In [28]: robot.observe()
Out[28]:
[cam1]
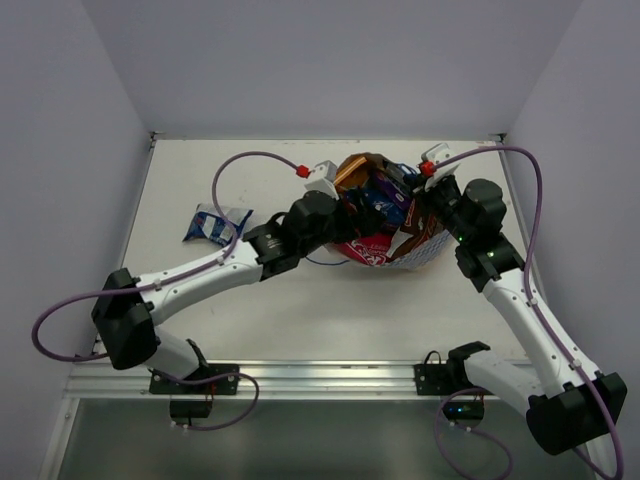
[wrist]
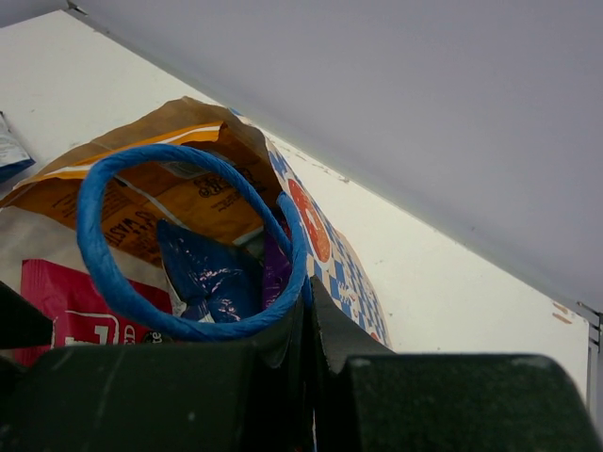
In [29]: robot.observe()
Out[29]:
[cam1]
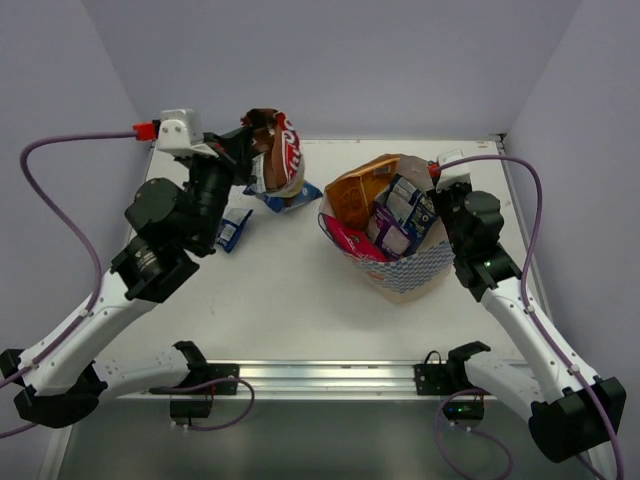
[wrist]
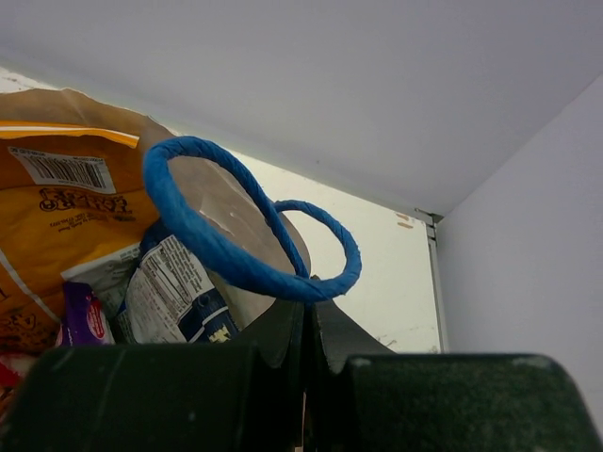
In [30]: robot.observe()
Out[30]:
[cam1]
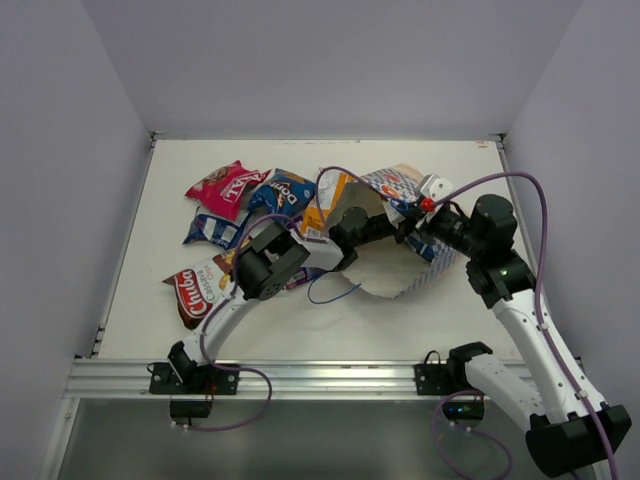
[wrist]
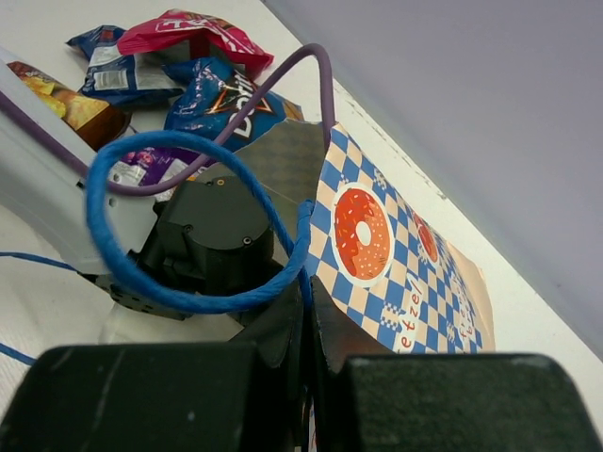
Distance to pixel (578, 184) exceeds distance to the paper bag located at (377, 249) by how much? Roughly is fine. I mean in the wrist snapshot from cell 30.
32 centimetres
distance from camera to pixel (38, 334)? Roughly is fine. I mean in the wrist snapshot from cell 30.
36 centimetres
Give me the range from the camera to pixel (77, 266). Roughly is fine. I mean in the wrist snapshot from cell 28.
29 centimetres
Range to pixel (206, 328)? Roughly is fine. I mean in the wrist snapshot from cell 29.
23 centimetres
